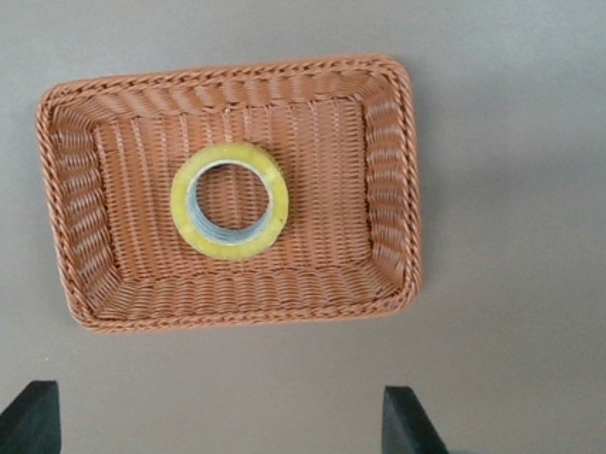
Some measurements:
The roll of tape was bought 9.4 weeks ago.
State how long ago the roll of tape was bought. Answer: 9.4 weeks ago
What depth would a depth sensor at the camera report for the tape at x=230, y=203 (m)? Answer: 0.570 meters.
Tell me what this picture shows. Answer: A roll of yellowish tape lies in a rectangular brown woven basket on a plain grey surface, with the dark tips of a gripper at the bottom edge.
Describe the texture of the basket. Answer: The basket has a woven, wicker-like texture.
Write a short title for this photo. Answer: Tape Roll in a Woven Basket
